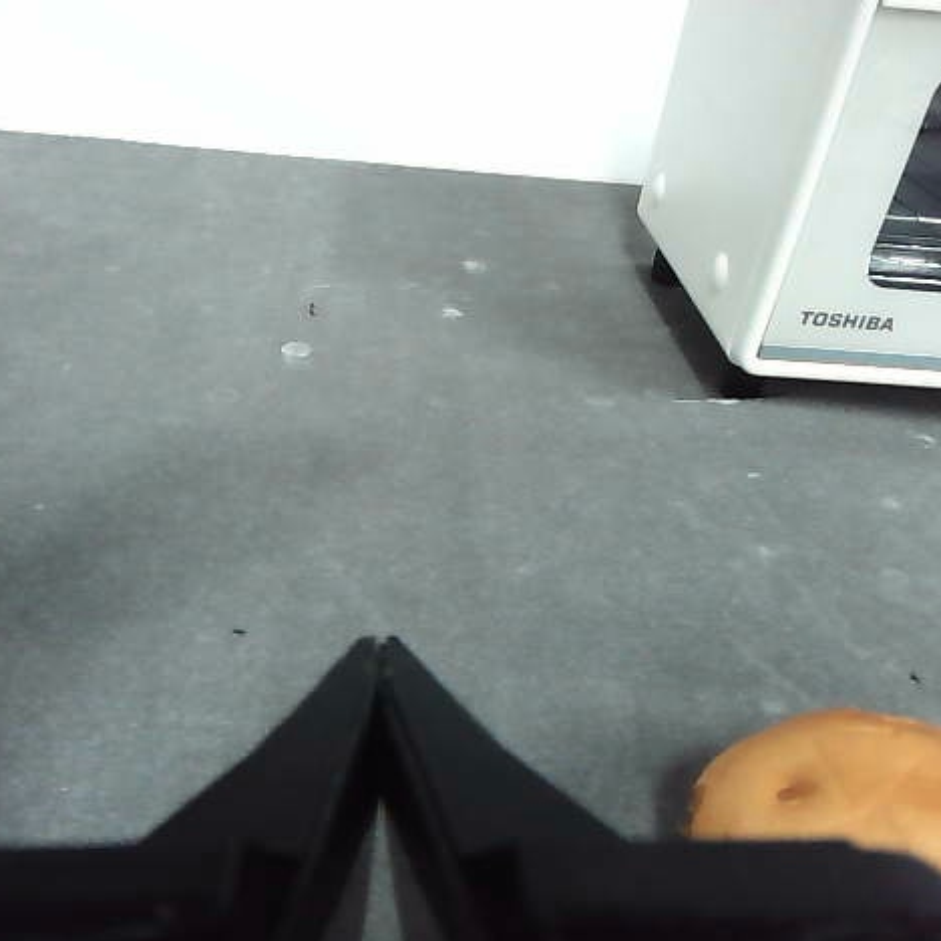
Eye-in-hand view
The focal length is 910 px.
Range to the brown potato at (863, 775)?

198 mm

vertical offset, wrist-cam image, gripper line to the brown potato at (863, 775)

down 57 mm

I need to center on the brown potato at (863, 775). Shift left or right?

right

